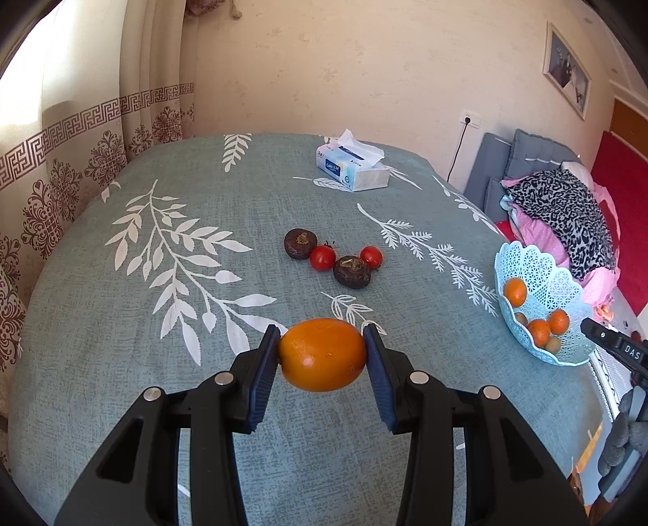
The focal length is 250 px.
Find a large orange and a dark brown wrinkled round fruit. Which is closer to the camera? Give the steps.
Large orange: pixel (322, 355), depth ≈ 9.7 cm
Dark brown wrinkled round fruit: pixel (300, 242), depth ≈ 28.0 cm
Compare the depths: 9.7 < 28.0
Closer to the camera: large orange
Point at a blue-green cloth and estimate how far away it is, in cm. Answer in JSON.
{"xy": [322, 459], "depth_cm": 13.9}
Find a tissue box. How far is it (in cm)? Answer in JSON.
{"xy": [336, 159], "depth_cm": 42.3}
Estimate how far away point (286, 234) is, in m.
0.288
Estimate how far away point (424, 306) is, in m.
0.262
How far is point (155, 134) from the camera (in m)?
0.602
